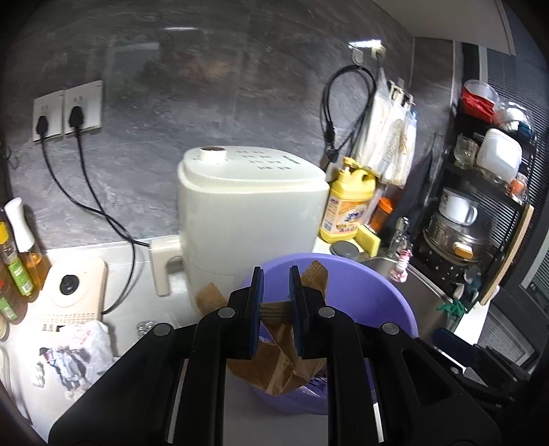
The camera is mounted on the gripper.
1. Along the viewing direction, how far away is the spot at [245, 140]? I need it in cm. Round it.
41 cm
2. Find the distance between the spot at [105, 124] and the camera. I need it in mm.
260 mm
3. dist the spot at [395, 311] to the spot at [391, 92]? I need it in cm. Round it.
56 cm
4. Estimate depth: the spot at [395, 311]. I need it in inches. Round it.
8 in
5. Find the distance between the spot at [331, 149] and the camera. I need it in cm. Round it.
48 cm
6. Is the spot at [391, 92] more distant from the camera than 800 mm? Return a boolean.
false
